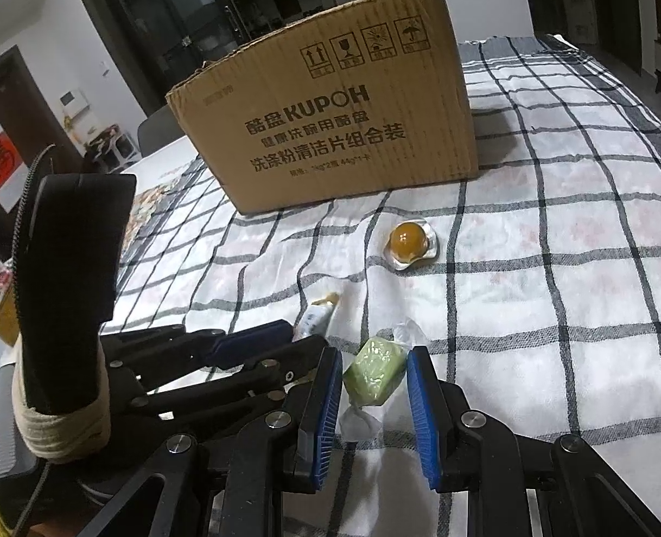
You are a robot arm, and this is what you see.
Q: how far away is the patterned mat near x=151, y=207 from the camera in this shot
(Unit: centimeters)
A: Around 55.0 centimeters.
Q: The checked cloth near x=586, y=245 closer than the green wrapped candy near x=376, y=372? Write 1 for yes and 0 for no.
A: 0
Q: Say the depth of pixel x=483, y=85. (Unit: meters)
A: Looks like 0.348 meters.
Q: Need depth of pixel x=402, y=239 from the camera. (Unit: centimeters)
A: The camera is 21.1 centimeters from pixel x=402, y=239.
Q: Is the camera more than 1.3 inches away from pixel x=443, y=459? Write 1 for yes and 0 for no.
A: 1
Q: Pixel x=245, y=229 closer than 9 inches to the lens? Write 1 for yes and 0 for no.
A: 0
